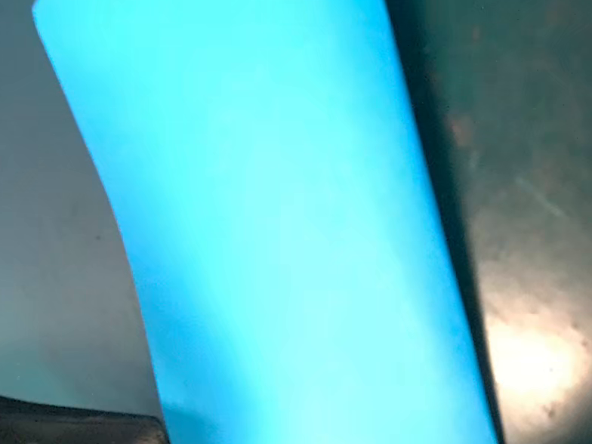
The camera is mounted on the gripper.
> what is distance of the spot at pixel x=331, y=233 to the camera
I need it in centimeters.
about 8.7cm
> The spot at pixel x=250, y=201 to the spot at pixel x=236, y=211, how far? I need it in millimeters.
about 5mm
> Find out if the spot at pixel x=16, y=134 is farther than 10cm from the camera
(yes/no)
yes
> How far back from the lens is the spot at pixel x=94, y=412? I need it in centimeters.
about 15.3cm
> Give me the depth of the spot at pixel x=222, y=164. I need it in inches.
about 4.1in
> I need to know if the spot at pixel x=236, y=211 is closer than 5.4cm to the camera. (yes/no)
no
